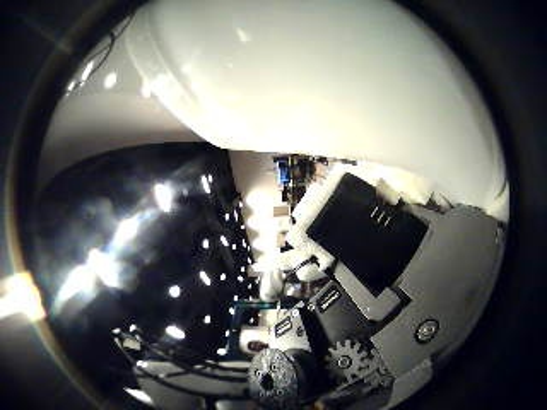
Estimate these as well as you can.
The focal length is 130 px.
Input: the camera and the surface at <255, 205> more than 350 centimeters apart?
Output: Yes
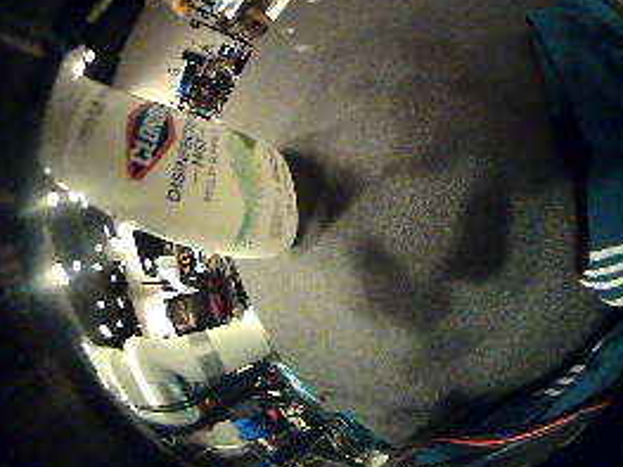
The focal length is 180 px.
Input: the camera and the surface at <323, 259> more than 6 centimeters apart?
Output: Yes
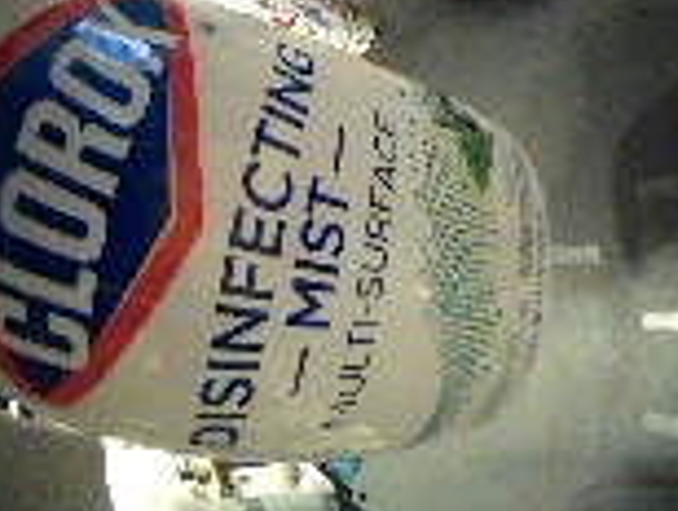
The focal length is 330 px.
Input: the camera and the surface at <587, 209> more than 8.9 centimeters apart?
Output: Yes
